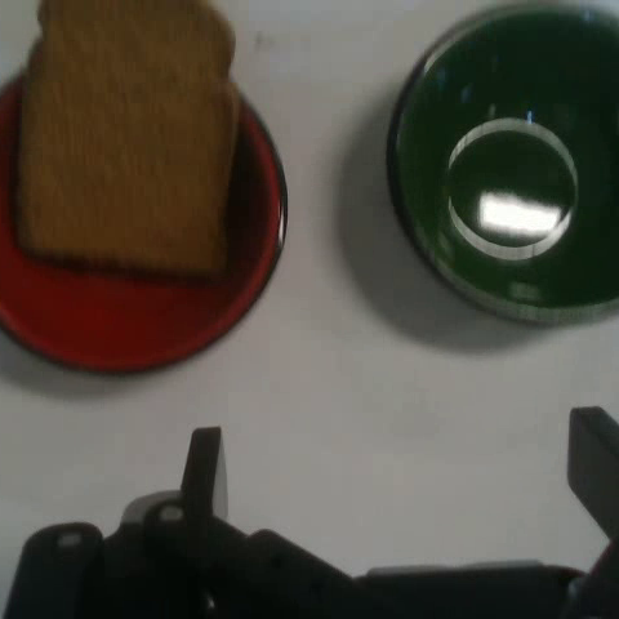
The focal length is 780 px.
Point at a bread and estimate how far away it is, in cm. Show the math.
Pixel: (133, 102)
Endpoints: (22, 123), (234, 141)
Span in the image = √((234 - 22)² + (141 - 123)²) = 213 px
Real span ≈ 10.1 cm
Depth = focal length · real span / span in the image = 780 · 10.1 / 213 = 37.0 cm
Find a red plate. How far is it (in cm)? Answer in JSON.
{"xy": [98, 321], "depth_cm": 39.2}
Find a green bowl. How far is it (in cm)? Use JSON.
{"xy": [525, 147], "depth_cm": 41.6}
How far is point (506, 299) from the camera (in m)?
0.367
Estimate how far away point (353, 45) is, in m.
0.426
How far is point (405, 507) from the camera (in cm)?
41.0
